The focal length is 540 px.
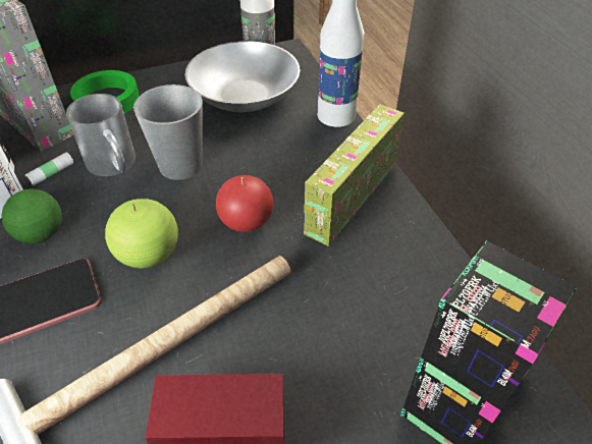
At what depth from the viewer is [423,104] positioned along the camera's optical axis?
1139 millimetres

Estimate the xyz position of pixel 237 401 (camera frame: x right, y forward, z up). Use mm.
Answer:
(-51, 465, -157)

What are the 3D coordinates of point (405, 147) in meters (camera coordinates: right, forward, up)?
(0.254, 1.264, 0.175)

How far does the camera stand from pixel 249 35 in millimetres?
929

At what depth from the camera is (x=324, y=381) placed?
0.544 m

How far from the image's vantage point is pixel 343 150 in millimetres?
654

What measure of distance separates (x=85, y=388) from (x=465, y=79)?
0.810 m

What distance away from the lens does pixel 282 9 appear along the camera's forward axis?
1031mm

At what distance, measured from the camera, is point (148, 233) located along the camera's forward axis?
59.4 cm

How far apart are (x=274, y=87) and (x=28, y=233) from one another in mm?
454

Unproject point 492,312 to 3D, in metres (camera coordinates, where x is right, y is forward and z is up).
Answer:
(0.135, 0.370, -0.062)

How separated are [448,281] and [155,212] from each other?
0.348m

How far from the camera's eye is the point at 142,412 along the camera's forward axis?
1.707ft

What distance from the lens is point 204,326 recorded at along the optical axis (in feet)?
1.876

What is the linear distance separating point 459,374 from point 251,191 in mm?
327

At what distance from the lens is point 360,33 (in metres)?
0.738
